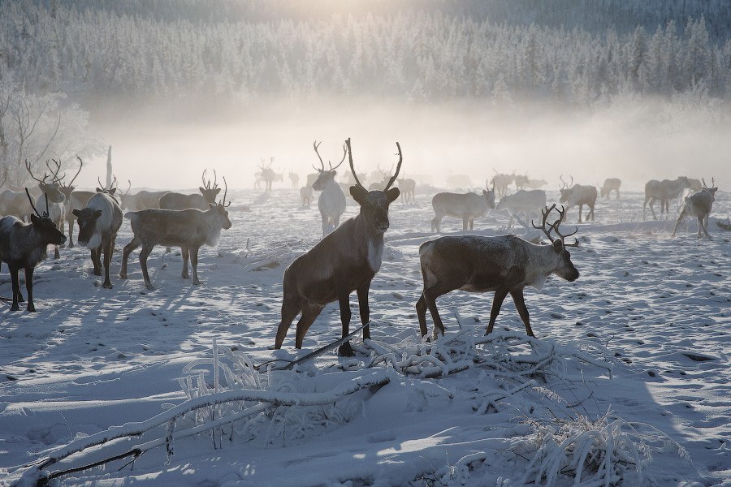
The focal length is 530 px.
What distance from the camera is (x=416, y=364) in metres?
4.14

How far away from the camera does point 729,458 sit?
296 cm

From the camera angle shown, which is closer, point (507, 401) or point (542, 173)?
point (507, 401)

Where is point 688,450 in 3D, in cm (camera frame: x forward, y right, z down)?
(307, 188, 120)

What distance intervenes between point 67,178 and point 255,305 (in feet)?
147

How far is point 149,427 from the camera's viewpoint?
2.80 m

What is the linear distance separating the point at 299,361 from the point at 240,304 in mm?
5681

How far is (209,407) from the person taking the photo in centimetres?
327

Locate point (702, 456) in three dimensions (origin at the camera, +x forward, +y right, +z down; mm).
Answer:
(2986, 1905, 1206)

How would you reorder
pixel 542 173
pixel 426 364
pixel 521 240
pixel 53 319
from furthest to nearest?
pixel 542 173, pixel 53 319, pixel 521 240, pixel 426 364

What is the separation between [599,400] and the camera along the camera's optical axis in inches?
158

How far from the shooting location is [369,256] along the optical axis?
16.9 feet

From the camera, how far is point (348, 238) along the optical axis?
529cm

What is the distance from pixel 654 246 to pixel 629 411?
12.7m

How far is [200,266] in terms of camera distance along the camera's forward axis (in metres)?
13.5

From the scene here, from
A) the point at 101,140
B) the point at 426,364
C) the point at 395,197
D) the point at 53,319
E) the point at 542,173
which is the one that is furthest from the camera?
the point at 542,173

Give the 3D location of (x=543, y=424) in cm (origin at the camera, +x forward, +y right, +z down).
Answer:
(315, 106, 108)

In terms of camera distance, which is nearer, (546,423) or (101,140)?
(546,423)

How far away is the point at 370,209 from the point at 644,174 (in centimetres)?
6483

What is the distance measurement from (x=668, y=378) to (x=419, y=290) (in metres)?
5.91

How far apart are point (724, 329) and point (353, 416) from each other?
18.3 ft

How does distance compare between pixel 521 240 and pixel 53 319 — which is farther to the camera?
pixel 53 319

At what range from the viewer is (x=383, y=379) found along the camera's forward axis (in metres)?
3.64
